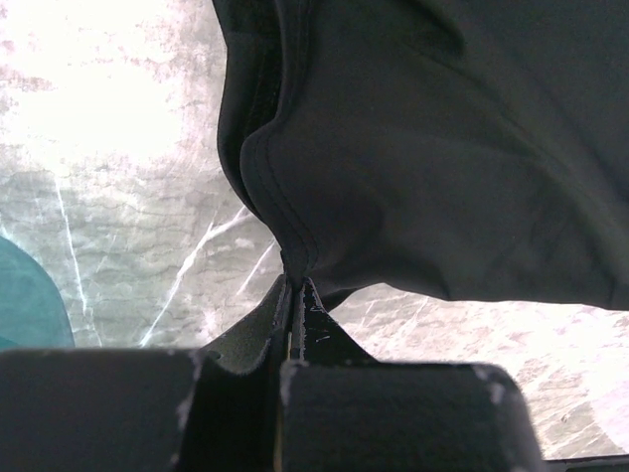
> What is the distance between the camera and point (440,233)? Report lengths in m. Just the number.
0.205
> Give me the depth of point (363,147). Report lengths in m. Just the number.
0.173
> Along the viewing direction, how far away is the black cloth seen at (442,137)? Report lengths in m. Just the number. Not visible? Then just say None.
0.178
